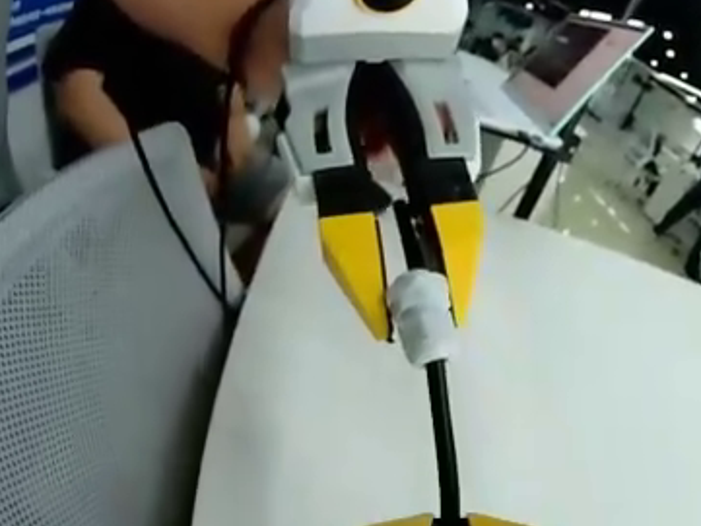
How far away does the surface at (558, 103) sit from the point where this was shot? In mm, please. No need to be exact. The depth of the surface at (558, 103) is 544 mm.
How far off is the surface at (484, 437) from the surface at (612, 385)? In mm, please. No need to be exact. Between the surface at (612, 385) and the surface at (484, 437), the distance is 195 mm.
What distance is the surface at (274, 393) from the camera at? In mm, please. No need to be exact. The distance between the lens and the surface at (274, 393) is 293 mm.
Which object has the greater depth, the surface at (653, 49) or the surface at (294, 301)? Between the surface at (653, 49) and the surface at (294, 301), the greater distance from the camera belongs to the surface at (653, 49).
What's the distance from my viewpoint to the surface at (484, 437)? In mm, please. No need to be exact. From the viewpoint of this photo, the surface at (484, 437) is 293 mm away.
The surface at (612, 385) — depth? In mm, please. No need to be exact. The camera sees the surface at (612, 385) at a depth of 369 mm.
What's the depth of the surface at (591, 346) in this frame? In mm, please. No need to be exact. The surface at (591, 346) is at a depth of 415 mm.
